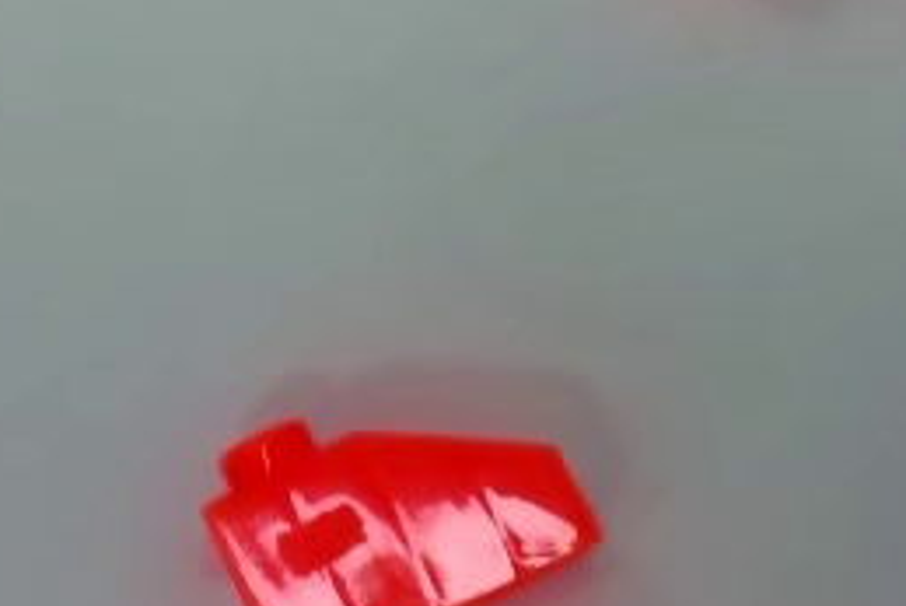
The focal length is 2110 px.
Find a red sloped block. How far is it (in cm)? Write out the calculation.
Location: (393, 551)
Endpoints: (238, 587), (525, 442)
Apparent size = √((525 - 238)² + (587 - 442)²) = 322 px
True size ≈ 3.0 cm
Distance = focal length × true size / apparent size = 2110 × 3.0 / 322 = 19.7 cm
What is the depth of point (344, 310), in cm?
20.8
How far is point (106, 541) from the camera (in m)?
0.203
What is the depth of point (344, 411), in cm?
20.6
